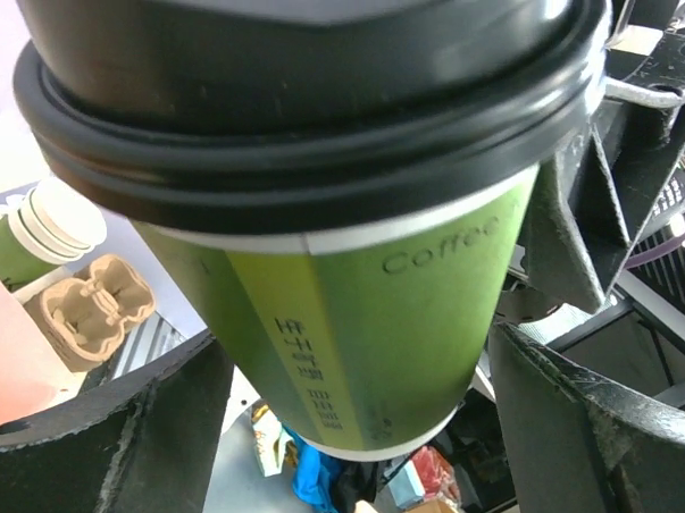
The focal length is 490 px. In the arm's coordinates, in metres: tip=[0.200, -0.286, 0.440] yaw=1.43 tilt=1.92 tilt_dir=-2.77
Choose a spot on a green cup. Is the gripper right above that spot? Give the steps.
Green cup: at (347, 311)
Where the gripper would land: (360, 336)
Gap right in the image ≈ -0.025 m
Gap up in the image ≈ -0.063 m, after correcting for the viewing angle (in raw pixels, the point is above the landing spot)
Image right, in the arm's axes = (cos(yaw), sin(yaw)) = (cos(1.43), sin(1.43)) = (0.140, 0.990)
Image up, in the arm's axes = (-sin(yaw), cos(yaw)) = (-0.990, 0.140)
Move = gap right · image right + gap up · image up = -0.025 · (0.140, 0.990) + (-0.063) · (-0.990, 0.140) = (0.059, -0.034) m
New position = tip + move = (0.200, -0.286) + (0.059, -0.034) = (0.259, -0.320) m
Distance to move = √(0.059² + (-0.034)²) = 0.068 m
Lined up (within 0.02 m)? 0.068 ≥ 0.02, so no
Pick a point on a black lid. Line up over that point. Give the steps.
Black lid: at (370, 169)
Where the gripper would land: (360, 336)
Gap right in the image ≈ -0.042 m, after correcting for the viewing angle (in raw pixels, the point is right of the landing spot)
Gap up in the image ≈ -0.080 m, after correcting for the viewing angle (in raw pixels, the point is above the landing spot)
Image right, in the arm's axes = (cos(yaw), sin(yaw)) = (cos(1.43), sin(1.43)) = (0.140, 0.990)
Image up, in the arm's axes = (-sin(yaw), cos(yaw)) = (-0.990, 0.140)
Move = gap right · image right + gap up · image up = -0.042 · (0.140, 0.990) + (-0.080) · (-0.990, 0.140) = (0.073, -0.053) m
New position = tip + move = (0.200, -0.286) + (0.073, -0.053) = (0.273, -0.339) m
Distance to move = √(0.073² + (-0.053)²) = 0.090 m
Lined up before the move (within 0.02 m)? 0.090 ≥ 0.02, so no
